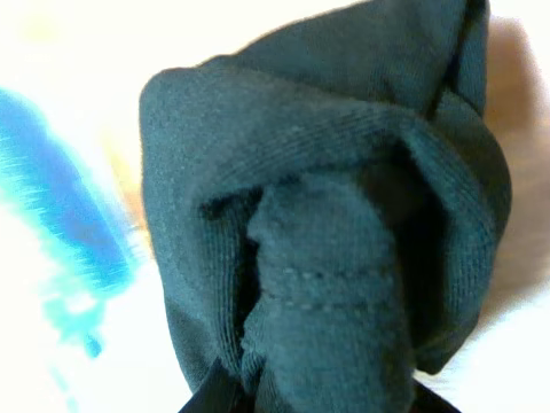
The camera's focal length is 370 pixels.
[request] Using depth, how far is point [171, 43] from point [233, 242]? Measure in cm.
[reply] ~17.3 centimeters
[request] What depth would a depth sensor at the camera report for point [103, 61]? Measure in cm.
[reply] ~25.6 centimeters
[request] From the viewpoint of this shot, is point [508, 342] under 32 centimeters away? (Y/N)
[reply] Y
